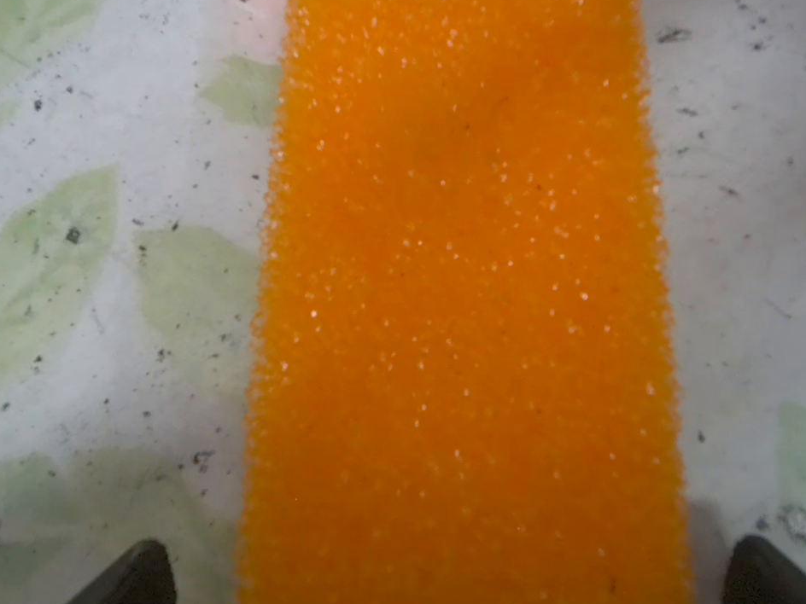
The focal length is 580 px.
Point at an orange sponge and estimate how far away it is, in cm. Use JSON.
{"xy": [464, 520], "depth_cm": 10.3}
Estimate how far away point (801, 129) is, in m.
0.12
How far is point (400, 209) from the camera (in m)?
0.12
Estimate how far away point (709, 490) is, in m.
0.10
